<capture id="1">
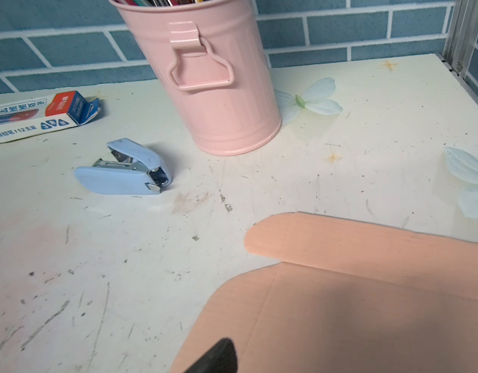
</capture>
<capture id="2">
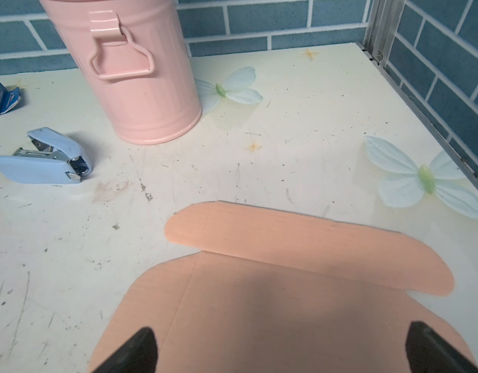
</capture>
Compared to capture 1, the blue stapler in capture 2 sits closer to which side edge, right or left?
left
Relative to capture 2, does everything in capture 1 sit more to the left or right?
right
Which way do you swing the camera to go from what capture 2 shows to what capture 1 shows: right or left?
left
